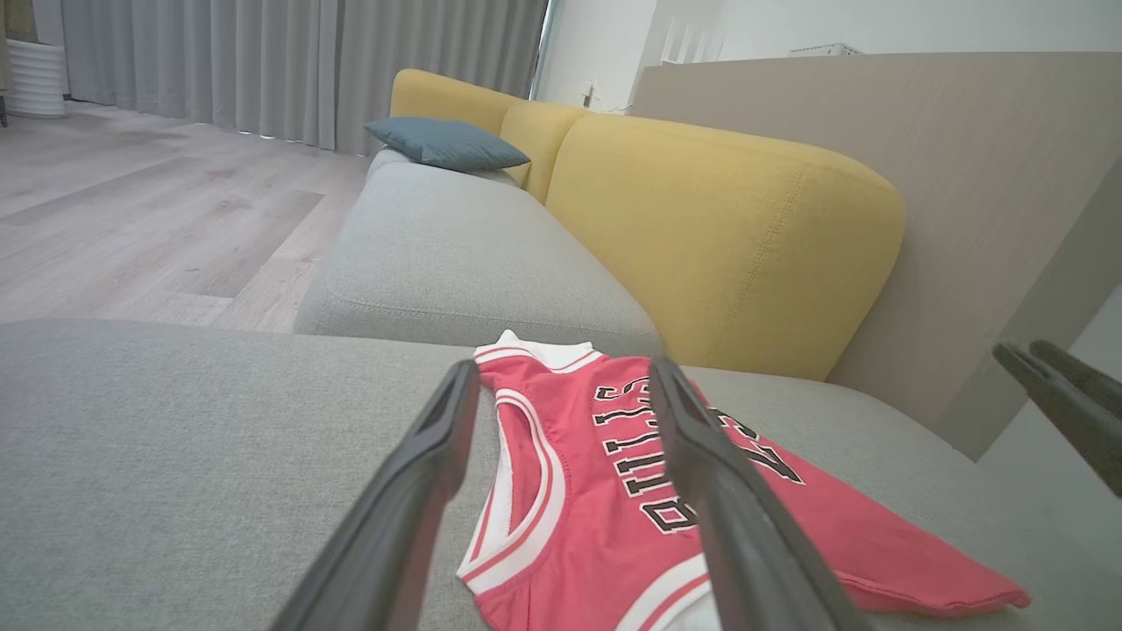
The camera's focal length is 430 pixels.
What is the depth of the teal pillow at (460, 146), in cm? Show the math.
Real size ≈ 62.6 cm
Edges: (368, 131), (526, 157)
Apparent size = √((526 − 368)² + (157 − 131)²) = 160 px
Depth = focal length × real size ÷ apparent size = 430 × 62.6 ÷ 160 = 168.2 cm
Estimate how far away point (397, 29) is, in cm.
296.0
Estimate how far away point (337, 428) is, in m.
0.292
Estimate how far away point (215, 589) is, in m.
0.188
